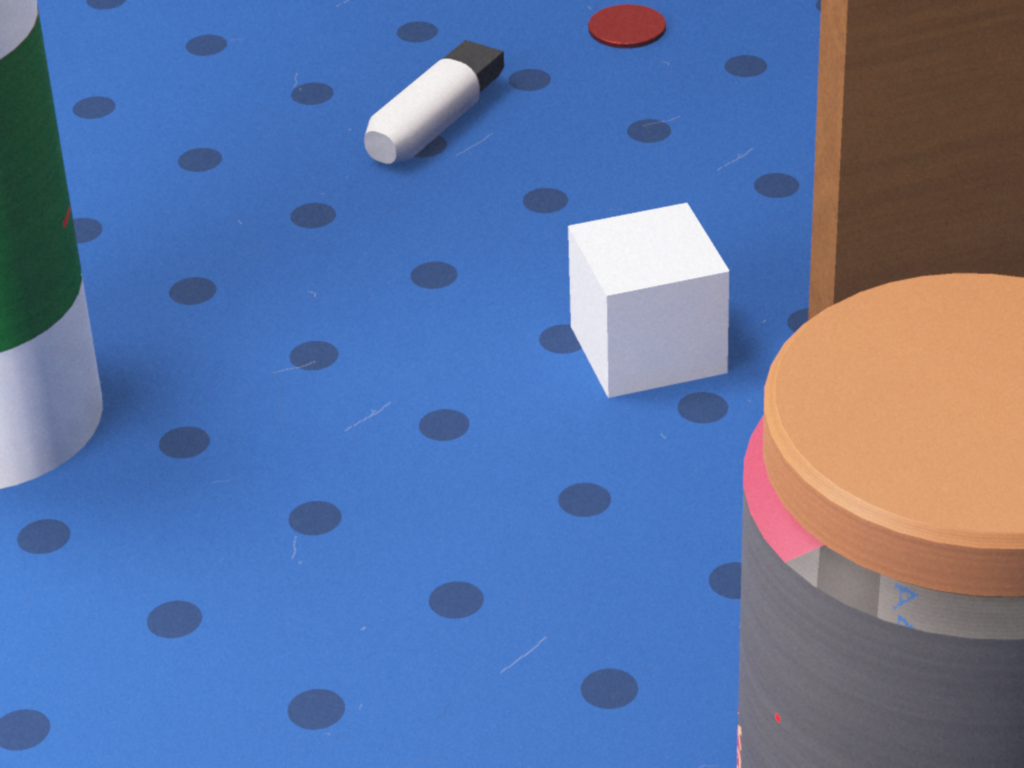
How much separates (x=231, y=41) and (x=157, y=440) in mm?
196

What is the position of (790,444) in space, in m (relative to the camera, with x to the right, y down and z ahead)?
(0.050, 0.011, 0.479)

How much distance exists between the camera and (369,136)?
29.79 inches

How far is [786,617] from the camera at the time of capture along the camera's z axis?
49.1 centimetres

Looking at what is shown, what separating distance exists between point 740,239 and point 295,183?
0.129 metres

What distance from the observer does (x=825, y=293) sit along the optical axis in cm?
64.3

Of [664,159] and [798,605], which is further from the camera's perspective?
[664,159]

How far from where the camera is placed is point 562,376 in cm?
68.1

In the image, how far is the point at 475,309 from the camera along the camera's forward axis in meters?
0.706

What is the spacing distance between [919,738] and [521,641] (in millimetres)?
140

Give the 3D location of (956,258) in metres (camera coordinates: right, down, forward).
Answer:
(0.108, -0.030, 0.644)

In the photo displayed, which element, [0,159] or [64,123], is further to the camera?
[64,123]

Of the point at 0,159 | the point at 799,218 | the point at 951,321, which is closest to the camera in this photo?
the point at 951,321

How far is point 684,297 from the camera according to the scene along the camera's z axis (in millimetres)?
661

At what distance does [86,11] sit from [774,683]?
0.420m

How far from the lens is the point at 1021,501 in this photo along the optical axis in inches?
18.28

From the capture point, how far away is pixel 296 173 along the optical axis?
0.761 m
